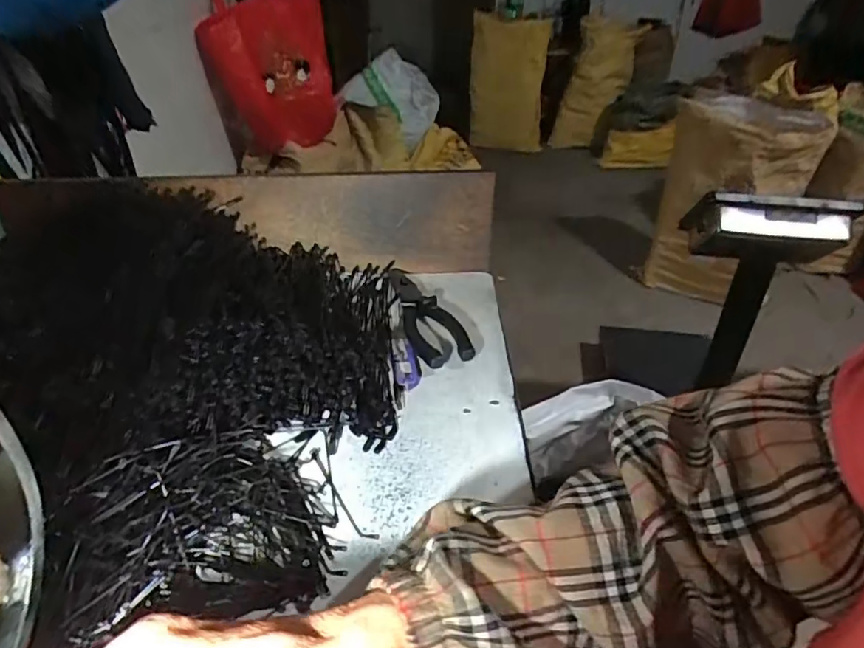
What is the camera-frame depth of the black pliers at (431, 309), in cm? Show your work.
Edge pixels: (389, 272), (470, 360)
Real span parallel to the image plane: about 11.6 cm
Span in the image = sqrt((470 - 389)^2 + (360 - 272)^2) = 120 px
Focal length: about 560 px
Depth = focal length * real span / span in the image = 560 * 11.6 / 120 = 54.1 cm
